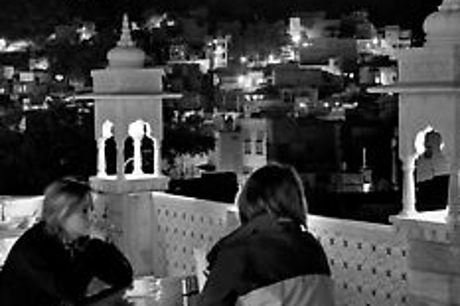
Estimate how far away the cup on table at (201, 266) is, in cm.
371.9
